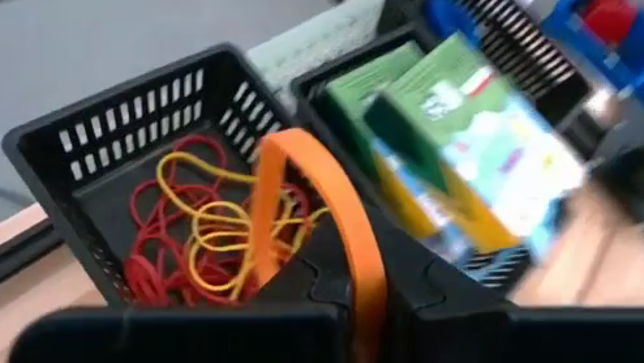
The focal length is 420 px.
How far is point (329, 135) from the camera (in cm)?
21.3
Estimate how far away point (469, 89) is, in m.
0.221
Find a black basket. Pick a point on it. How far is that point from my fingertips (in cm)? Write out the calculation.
Where the fingertips would meet: pixel (354, 226), depth: about 11.0 cm
Black basket: pixel (84, 153), depth: about 19.3 cm
Ahead = object depth - fingertip depth = 19.3 - 11.0 = 8.3 cm
Right of the fingertips: about -11.6 cm
Down from the fingertips: about -1.9 cm
Distance = sqrt(ahead^2 + right^2 + down^2) = sqrt(8.3^2 + (-11.6)^2 + (-1.9)^2) = 14.4 cm
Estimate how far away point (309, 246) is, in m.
0.080
